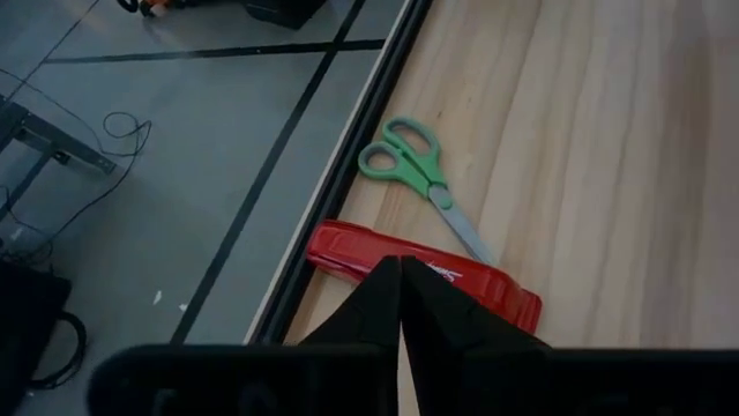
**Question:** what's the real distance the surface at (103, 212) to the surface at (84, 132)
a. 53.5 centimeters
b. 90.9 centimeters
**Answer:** b

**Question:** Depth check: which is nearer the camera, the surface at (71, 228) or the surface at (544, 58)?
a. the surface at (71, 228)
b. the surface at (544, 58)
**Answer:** b

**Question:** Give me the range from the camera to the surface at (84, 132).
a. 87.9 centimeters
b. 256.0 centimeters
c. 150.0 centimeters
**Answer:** b

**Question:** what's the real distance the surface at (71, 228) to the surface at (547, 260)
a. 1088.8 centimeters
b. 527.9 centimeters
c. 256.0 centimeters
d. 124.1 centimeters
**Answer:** c

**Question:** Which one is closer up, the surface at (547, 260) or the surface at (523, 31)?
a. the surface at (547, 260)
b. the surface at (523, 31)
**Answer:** a

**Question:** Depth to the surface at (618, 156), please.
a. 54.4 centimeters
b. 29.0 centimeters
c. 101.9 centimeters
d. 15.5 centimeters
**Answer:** b

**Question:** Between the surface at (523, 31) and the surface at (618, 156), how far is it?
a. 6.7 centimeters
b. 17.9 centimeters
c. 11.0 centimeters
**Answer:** b

